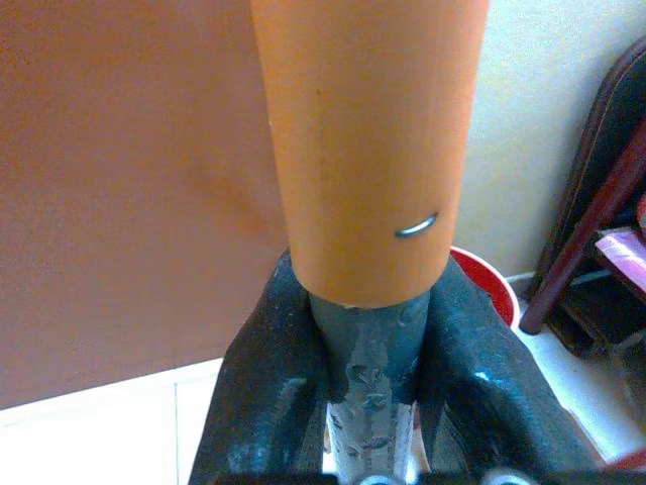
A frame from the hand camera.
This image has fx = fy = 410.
In this photo, of point (120, 394) and point (255, 329), the more distant one is point (120, 394).
The direct distance between point (611, 406) and point (120, 394) works out to 1.034 m.
The photo places point (460, 295) at a depth of 0.069 m.
